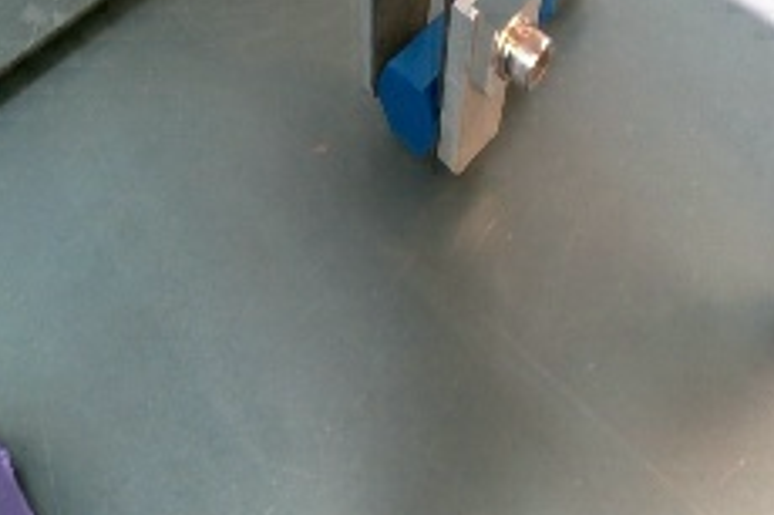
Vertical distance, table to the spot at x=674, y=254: 0 cm
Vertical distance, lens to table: 12 cm
